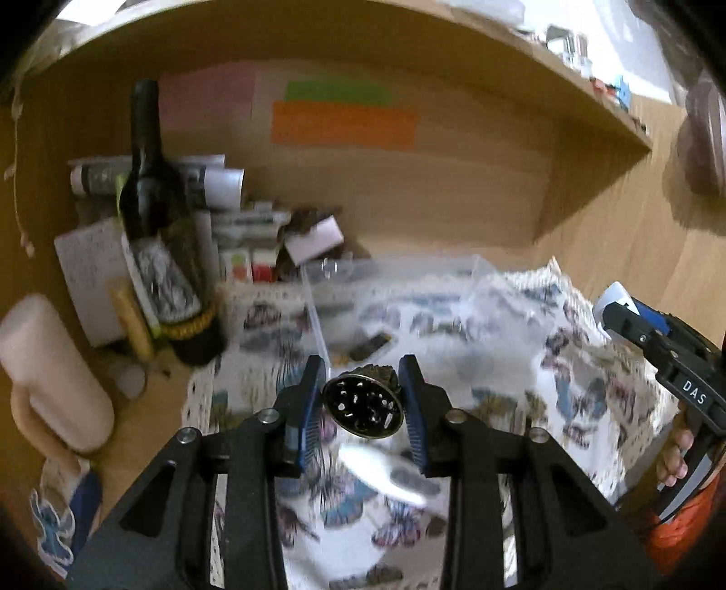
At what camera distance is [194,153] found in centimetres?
30.0

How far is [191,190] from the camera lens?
0.225 m

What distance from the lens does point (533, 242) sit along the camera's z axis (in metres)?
0.525

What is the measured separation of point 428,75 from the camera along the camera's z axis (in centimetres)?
30.8

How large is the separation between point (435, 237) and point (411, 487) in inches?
15.80

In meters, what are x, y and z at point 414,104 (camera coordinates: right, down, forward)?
(0.074, -0.275, 0.334)

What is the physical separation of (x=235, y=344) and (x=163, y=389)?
105 mm

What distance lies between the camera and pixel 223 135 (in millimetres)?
300

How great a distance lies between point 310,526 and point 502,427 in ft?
0.675

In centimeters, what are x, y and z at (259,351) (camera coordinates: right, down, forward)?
(-11.4, 6.3, 28.5)

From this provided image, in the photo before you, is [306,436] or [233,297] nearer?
[306,436]

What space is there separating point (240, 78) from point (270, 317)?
1.057 feet

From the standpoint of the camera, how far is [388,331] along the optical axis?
347 millimetres

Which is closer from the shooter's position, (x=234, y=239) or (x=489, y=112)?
(x=234, y=239)

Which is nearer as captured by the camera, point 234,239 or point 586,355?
point 234,239

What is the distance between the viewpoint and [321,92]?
0.300 metres

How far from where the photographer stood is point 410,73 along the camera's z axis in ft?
0.992

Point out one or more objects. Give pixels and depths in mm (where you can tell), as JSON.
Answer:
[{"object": "cream jug", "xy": [50, 372]}, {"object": "wooden desk", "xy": [150, 436], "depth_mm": 187}, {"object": "white handheld magnifier", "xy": [386, 472], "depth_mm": 185}, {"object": "dark wine bottle", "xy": [159, 227], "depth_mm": 180}]
